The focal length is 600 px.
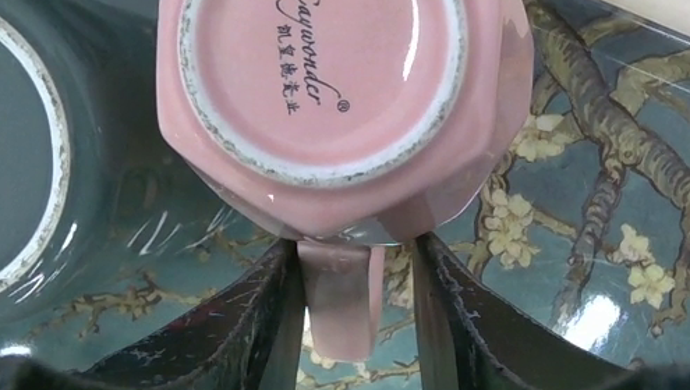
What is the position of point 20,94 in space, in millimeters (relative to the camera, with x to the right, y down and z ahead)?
(-69, -22, 130)

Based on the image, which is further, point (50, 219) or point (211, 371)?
point (50, 219)

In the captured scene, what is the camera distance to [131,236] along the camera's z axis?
0.15 meters

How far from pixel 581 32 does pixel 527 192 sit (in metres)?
0.06

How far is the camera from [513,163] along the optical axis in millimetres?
202

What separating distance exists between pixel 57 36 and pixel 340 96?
0.08m

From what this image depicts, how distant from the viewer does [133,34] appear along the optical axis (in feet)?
0.54

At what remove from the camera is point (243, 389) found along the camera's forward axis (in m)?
0.07

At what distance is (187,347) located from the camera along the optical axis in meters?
0.08

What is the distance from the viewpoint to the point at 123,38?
156mm

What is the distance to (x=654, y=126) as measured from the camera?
0.638 ft

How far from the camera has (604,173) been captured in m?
0.20

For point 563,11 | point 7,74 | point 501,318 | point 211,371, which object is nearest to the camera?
point 211,371

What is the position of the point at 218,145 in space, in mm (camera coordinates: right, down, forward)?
(-19, -8, 94)

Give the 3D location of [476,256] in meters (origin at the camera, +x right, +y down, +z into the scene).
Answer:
(0.045, 0.021, 0.207)

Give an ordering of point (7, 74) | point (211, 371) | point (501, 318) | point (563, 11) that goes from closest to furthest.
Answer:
point (211, 371), point (501, 318), point (7, 74), point (563, 11)

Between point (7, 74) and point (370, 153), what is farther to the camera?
point (7, 74)

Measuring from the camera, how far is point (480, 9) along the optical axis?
0.09 metres

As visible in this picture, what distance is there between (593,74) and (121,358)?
6.82 inches

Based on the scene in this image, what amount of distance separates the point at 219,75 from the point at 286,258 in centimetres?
4.3

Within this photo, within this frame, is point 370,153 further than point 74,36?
No

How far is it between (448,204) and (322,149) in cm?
2.5
